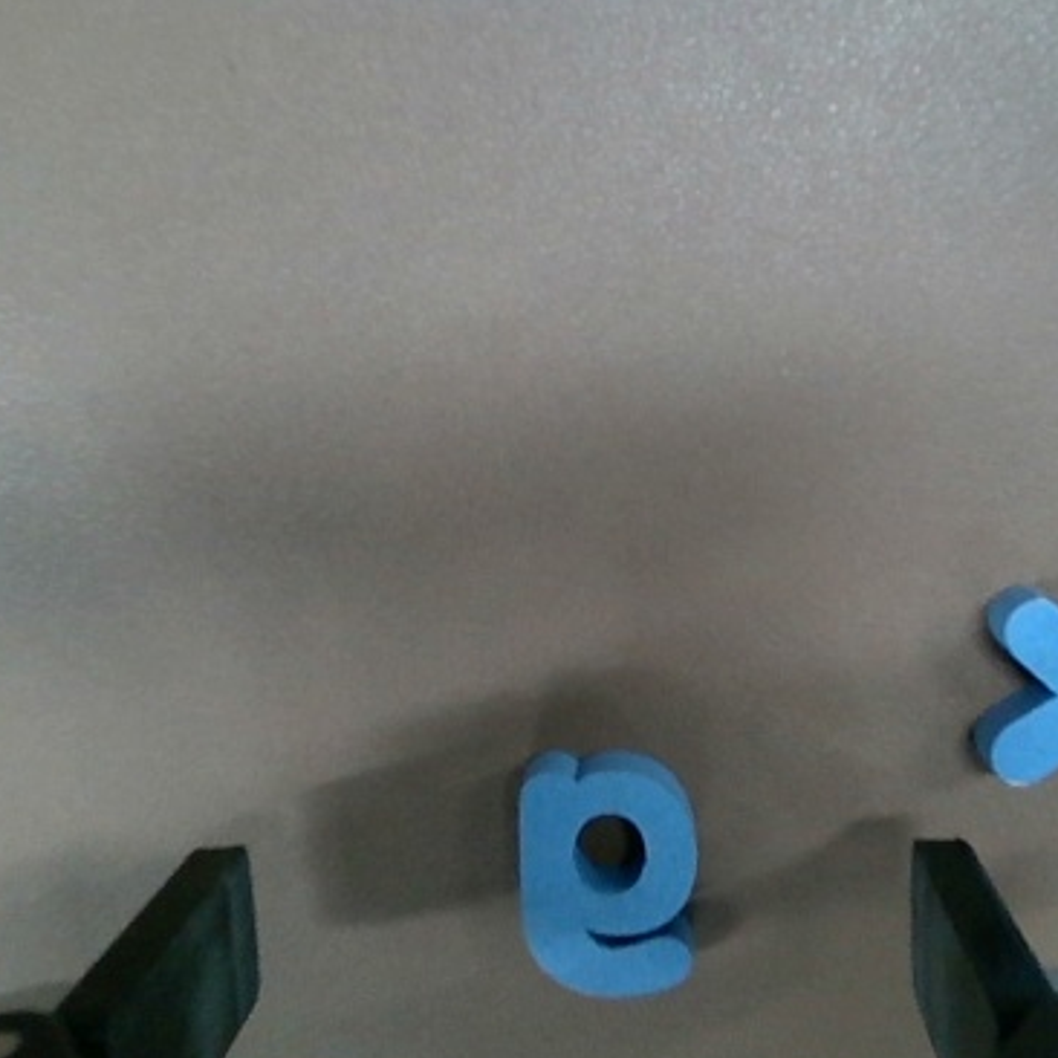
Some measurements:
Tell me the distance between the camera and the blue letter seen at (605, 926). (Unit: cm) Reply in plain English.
Estimated at 14.9 cm.
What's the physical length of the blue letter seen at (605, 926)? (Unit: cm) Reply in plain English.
3.4 cm or so.
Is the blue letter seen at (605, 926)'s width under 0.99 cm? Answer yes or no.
no
